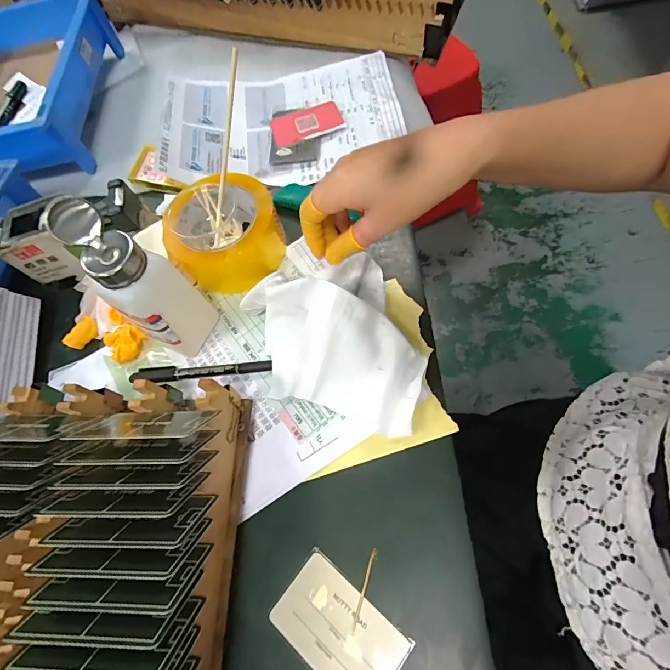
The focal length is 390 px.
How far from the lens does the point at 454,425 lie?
1.041 feet

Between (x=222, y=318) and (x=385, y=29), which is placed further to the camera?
(x=385, y=29)

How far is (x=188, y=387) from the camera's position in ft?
1.200

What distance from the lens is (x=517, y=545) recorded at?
1.330ft

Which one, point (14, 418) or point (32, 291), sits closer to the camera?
point (14, 418)

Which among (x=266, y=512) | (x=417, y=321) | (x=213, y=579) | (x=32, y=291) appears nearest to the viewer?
(x=213, y=579)

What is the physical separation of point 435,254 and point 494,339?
0.319 m

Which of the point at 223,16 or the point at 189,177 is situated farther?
the point at 223,16

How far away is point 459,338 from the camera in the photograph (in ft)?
3.756

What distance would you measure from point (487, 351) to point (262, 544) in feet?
3.077

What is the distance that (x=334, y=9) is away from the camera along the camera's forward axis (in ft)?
1.670

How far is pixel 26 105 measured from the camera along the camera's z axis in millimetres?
544

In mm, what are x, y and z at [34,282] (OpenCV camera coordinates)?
(-324, -56, 423)

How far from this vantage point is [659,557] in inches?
11.37

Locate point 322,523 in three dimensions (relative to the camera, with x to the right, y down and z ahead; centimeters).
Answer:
(-0.9, 14.3, 29.9)

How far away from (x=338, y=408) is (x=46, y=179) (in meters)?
0.493

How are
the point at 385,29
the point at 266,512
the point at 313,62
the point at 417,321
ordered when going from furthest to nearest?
the point at 313,62
the point at 385,29
the point at 417,321
the point at 266,512

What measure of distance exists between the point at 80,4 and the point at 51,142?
251 mm

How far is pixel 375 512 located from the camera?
0.992ft

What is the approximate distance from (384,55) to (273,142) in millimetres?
196

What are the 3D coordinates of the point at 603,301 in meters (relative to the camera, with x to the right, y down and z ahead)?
(0.756, -0.093, 1.105)

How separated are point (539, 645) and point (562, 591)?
0.098 meters

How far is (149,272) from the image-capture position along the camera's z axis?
0.305 m
